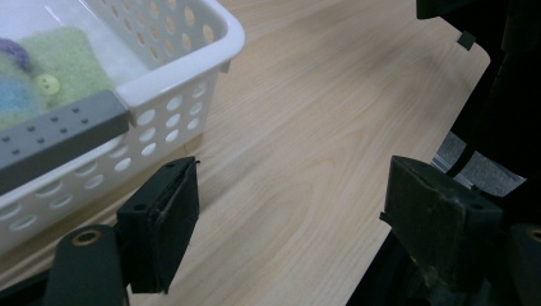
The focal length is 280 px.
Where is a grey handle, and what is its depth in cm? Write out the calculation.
Pixel: (58, 130)
Edge pixels: (45, 115), (68, 161)
Apparent span = sqrt((68 - 45)^2 + (161 - 115)^2) = 51 px
Actual span: about 1.5 cm
Depth = focal length * actual span / apparent span = 280 * 1.5 / 51 = 8.2 cm
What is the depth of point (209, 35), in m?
0.136
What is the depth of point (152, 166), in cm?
16.6
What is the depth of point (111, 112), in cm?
8.6
